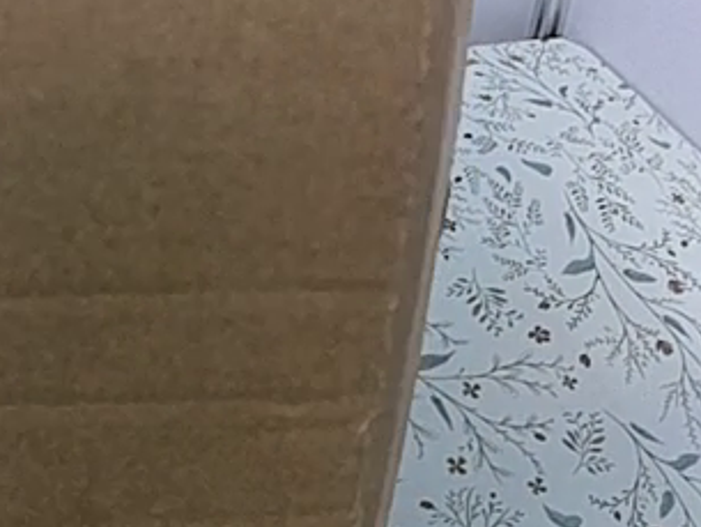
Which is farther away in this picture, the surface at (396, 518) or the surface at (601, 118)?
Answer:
the surface at (601, 118)
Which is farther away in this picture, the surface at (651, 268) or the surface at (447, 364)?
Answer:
the surface at (651, 268)
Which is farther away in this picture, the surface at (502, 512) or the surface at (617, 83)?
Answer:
the surface at (617, 83)
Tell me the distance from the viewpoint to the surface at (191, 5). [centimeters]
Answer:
approx. 7.8 cm
